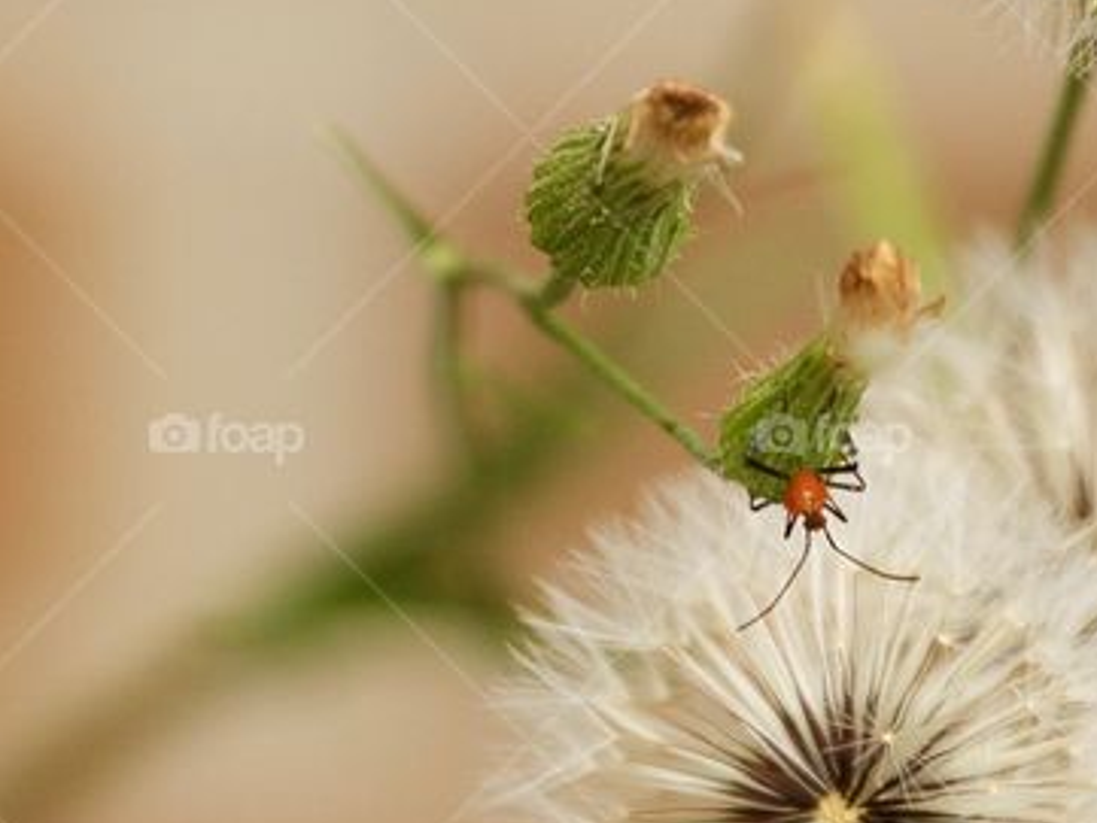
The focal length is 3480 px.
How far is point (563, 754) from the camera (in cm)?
12.0
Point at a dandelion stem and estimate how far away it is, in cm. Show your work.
Position in the image: (518, 293)
Opposite edges: (332, 144), (712, 466)
Size in pixels = √((712 − 332)² + (466 − 144)²) = 498 px
Actual size ≈ 1.8 cm
Depth = focal length × actual size ÷ size in pixels = 3480 × 1.8 ÷ 498 = 12.6 cm
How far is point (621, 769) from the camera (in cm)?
12.0
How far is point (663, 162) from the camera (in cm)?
11.8
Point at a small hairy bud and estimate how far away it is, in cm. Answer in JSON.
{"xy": [627, 186], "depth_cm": 11.9}
